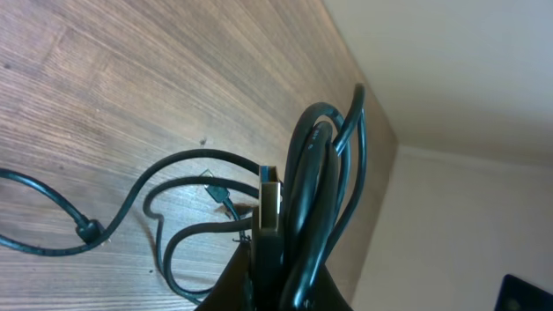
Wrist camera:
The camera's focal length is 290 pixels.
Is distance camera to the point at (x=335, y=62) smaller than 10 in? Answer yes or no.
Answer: no
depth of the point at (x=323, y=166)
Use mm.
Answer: about 87 mm
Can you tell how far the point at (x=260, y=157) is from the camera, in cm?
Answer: about 44.7 cm
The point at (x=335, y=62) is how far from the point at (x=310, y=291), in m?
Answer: about 0.561 m
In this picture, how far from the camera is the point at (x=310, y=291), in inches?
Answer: about 2.5 in
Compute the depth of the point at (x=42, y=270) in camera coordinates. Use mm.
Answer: about 249 mm
